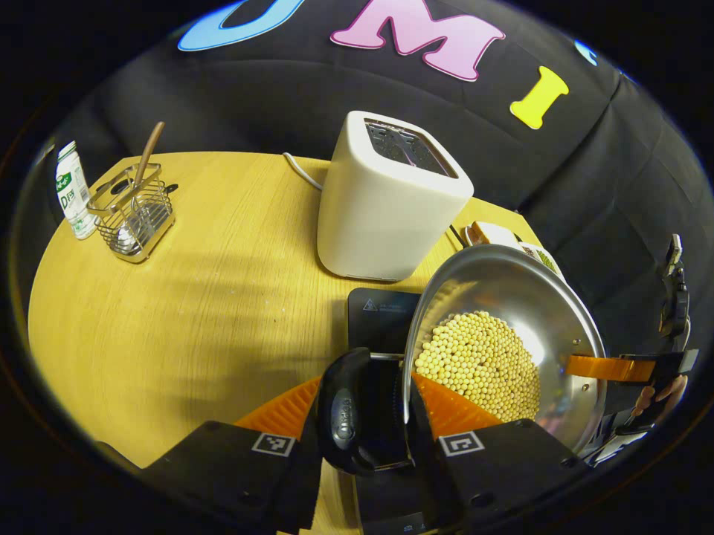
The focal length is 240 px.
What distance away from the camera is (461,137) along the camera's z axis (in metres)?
0.510

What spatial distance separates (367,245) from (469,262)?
10.4cm

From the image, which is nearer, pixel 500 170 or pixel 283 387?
pixel 283 387

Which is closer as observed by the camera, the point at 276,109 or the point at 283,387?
the point at 283,387

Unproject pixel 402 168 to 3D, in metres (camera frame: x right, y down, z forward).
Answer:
(0.035, -0.089, 0.170)

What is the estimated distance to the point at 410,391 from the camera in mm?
105

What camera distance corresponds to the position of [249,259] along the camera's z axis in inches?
10.91

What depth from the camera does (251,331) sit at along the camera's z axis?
8.72 inches

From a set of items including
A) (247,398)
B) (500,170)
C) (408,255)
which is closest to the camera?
(247,398)

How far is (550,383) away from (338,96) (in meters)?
0.690

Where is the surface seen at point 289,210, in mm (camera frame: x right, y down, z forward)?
(-106, -101, 354)

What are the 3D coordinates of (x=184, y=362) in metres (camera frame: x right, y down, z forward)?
(-0.177, 0.107, 0.175)

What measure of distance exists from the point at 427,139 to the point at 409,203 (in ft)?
0.505

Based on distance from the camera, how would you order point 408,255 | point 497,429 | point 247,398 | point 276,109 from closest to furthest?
point 497,429 < point 247,398 < point 408,255 < point 276,109

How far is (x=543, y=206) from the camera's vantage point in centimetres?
72.0

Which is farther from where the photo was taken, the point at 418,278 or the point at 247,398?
the point at 418,278

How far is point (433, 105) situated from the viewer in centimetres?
43.0

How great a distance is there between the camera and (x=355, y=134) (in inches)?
7.93

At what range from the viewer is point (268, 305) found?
245mm

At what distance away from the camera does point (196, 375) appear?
0.565 feet

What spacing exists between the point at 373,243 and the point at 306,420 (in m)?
0.194

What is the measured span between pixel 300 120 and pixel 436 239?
460 millimetres

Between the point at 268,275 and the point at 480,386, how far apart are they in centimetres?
26.7
